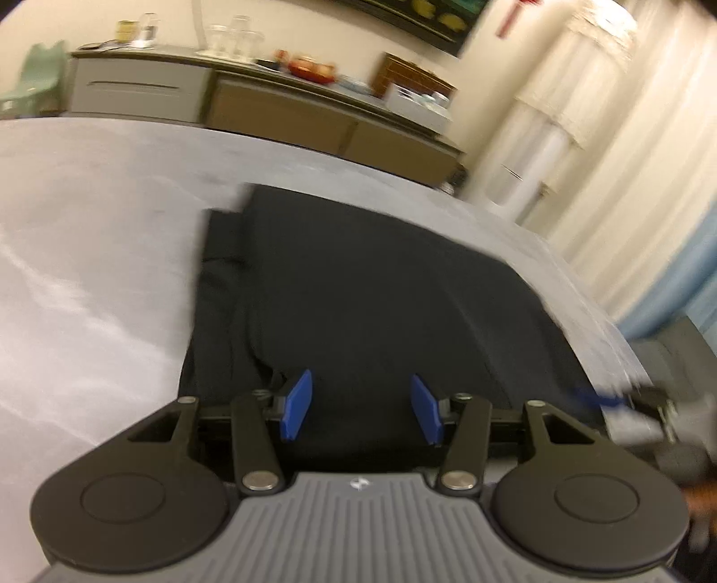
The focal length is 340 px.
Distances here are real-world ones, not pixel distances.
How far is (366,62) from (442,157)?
1.963ft

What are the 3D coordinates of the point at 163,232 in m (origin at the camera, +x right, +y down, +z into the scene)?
(-0.137, -0.049, 0.197)

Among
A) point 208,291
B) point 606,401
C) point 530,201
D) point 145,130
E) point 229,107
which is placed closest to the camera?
point 208,291

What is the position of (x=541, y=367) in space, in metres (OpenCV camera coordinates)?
(0.146, 0.052, 0.241)

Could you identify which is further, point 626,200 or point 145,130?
point 626,200

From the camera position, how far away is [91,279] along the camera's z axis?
0.145 m

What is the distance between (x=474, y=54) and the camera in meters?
1.315

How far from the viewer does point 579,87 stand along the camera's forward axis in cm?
110.2

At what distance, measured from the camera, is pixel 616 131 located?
1.173 meters

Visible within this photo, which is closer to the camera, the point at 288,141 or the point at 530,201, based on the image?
the point at 288,141

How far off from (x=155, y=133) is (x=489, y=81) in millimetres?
1828

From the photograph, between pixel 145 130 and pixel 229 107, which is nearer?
pixel 145 130

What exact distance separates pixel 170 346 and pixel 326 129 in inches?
47.67

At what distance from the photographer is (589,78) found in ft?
3.458

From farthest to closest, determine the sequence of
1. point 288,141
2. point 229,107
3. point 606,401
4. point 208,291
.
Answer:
point 288,141 > point 229,107 > point 606,401 > point 208,291

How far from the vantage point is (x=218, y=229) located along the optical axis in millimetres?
214

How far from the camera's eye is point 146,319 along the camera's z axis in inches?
5.93

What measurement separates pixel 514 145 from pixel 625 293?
0.947 metres

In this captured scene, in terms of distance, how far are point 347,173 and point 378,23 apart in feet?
4.462

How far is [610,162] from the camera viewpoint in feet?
4.120

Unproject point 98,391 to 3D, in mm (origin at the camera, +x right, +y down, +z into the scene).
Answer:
(-121, 40, 113)

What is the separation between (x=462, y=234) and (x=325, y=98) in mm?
1002

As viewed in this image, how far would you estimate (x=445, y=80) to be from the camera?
4.648 ft
